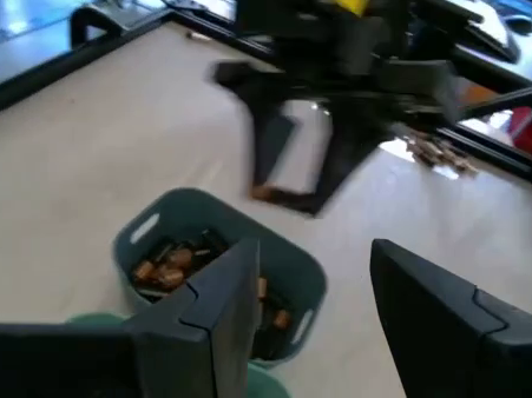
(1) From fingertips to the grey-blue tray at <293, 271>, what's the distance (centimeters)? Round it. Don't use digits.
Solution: Twenty-two centimetres
